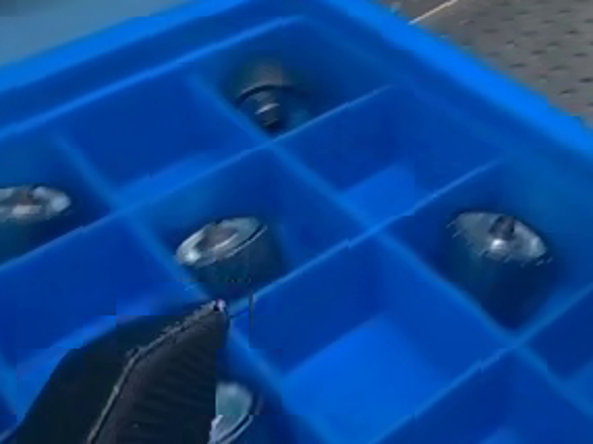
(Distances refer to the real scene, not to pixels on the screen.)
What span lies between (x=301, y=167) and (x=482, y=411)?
0.340 feet

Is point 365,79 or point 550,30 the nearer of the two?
point 365,79

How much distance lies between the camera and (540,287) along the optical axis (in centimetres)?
24.3

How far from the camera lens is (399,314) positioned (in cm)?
24.6

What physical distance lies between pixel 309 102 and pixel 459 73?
0.247ft

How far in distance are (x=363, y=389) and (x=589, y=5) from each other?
27.9cm

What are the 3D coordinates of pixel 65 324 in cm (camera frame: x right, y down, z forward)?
(-7.0, 3.2, 26.1)

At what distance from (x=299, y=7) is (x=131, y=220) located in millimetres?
115

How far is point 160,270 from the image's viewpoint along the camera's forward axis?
0.835ft

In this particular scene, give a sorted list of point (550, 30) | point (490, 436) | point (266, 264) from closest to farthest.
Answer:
point (490, 436) < point (266, 264) < point (550, 30)

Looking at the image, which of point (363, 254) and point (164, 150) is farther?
point (164, 150)

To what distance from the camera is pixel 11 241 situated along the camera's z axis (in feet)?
0.904

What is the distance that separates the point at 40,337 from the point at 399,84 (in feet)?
0.473

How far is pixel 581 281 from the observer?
0.799 feet

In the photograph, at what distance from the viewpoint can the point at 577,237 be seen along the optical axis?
0.241 meters

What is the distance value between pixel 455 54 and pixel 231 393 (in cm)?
13.9

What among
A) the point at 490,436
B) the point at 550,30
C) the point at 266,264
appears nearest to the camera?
the point at 490,436

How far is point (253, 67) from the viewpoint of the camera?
31.8cm

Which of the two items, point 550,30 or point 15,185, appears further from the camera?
point 550,30

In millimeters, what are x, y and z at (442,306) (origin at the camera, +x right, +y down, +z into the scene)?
(41, 24, 226)

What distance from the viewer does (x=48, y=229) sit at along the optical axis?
0.278m

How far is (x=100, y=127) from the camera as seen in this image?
296 millimetres

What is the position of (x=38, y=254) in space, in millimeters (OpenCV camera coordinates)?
(-74, 10, 251)
